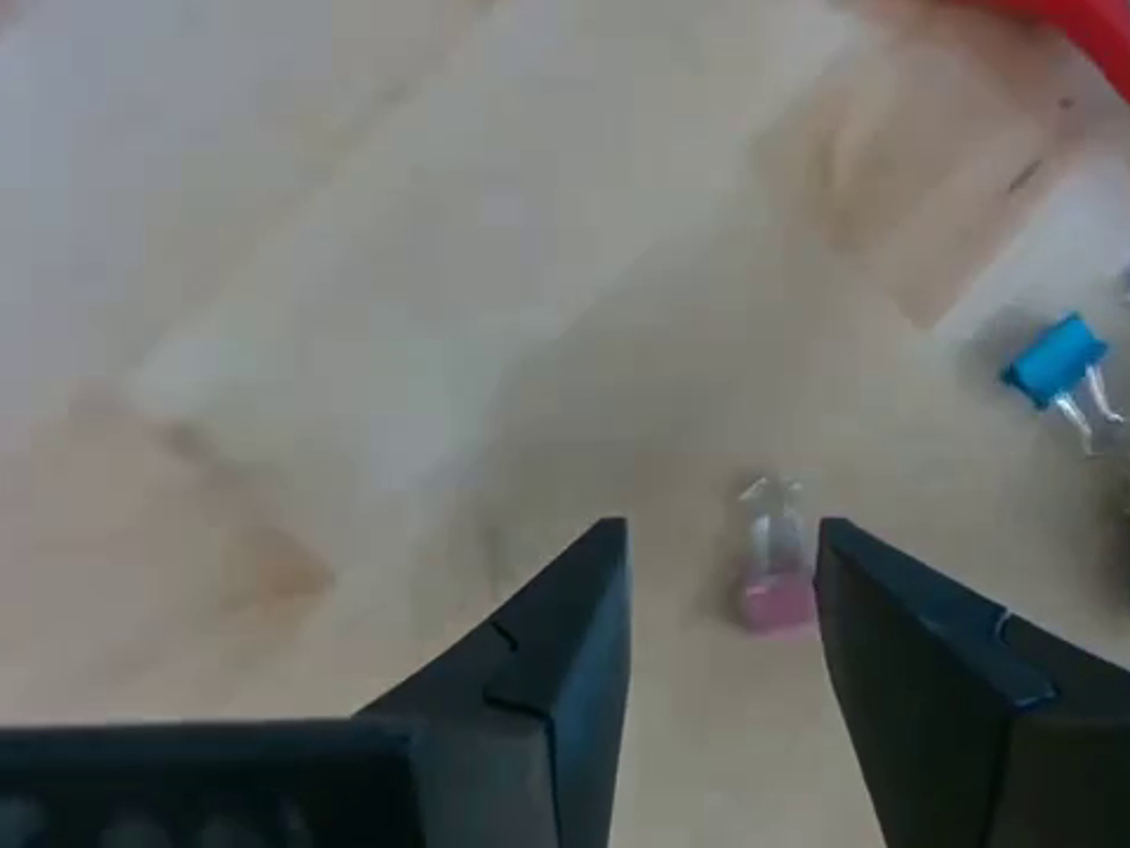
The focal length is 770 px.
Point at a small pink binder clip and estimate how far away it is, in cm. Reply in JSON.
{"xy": [775, 587], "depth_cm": 12.6}
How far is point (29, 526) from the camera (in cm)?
11.0
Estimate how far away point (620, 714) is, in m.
0.091
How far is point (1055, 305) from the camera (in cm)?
13.5
